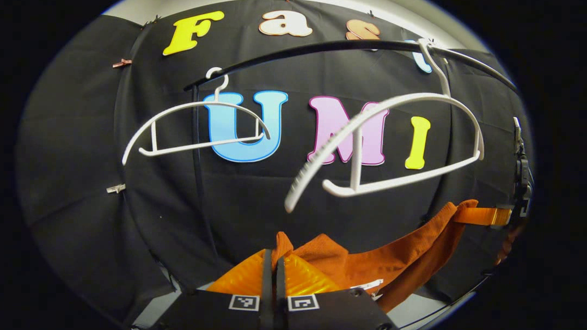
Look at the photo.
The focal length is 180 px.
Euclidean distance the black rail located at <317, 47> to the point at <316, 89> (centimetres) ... 46.2
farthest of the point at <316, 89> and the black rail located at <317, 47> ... point at <316, 89>
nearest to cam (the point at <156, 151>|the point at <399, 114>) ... point at <156, 151>
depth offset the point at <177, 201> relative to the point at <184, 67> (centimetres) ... 13.4
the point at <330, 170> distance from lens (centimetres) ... 67.4
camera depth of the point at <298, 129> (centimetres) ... 64.1
